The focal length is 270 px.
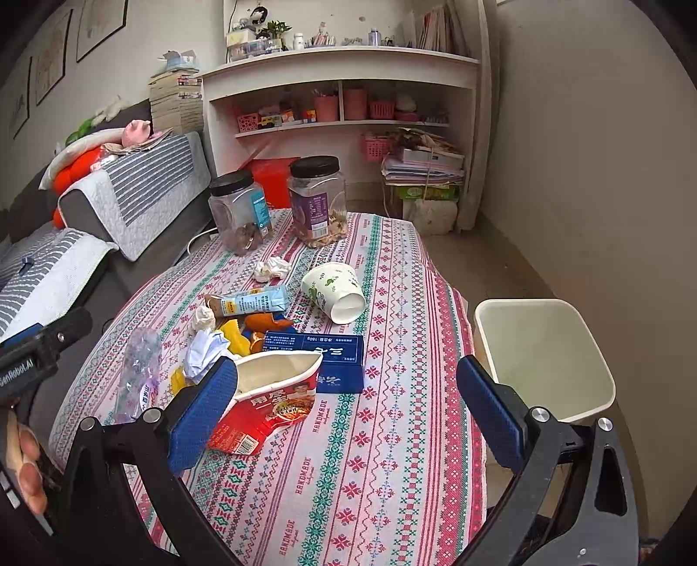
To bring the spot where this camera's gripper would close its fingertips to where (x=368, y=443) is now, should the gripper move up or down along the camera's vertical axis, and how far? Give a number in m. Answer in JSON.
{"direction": "down", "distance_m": 0.126}

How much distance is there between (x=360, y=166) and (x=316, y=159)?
905 millimetres

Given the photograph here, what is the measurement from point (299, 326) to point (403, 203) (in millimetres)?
824

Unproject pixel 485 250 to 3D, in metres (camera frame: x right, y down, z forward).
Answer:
(0.550, -0.137, 0.981)

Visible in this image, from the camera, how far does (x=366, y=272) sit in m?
0.45

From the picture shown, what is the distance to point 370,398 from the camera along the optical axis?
0.28 m

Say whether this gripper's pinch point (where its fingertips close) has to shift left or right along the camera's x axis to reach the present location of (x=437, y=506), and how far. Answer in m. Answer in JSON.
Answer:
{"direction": "right", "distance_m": 0.082}

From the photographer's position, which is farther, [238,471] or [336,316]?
[336,316]

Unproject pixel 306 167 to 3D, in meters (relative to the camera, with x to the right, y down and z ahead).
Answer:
(-0.077, -0.209, 0.445)

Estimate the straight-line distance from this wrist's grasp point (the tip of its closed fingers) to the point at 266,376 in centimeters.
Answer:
12.6

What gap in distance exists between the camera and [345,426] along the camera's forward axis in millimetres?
259

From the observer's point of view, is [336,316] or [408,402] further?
[336,316]

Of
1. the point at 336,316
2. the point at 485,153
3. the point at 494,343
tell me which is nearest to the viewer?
the point at 336,316

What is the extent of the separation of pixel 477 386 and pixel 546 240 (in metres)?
0.83

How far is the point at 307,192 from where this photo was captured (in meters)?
0.46

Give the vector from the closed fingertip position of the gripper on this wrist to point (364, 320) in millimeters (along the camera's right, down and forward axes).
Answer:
(21, 15, 246)

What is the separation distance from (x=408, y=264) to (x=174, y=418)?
44.2 cm

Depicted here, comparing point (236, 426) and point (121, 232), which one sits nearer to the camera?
point (236, 426)

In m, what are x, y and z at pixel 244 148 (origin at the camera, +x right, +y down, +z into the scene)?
(-0.503, -0.652, 1.102)

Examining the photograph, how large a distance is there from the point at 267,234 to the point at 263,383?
0.40 m

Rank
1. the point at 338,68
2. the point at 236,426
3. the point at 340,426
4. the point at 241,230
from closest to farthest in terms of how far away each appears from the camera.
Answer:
the point at 236,426 → the point at 340,426 → the point at 241,230 → the point at 338,68

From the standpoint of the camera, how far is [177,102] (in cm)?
77.7

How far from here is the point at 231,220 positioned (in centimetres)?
48.9

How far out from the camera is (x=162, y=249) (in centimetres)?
84.1

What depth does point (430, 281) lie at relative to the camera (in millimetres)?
438

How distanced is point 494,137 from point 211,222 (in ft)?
4.50

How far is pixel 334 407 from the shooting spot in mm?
277
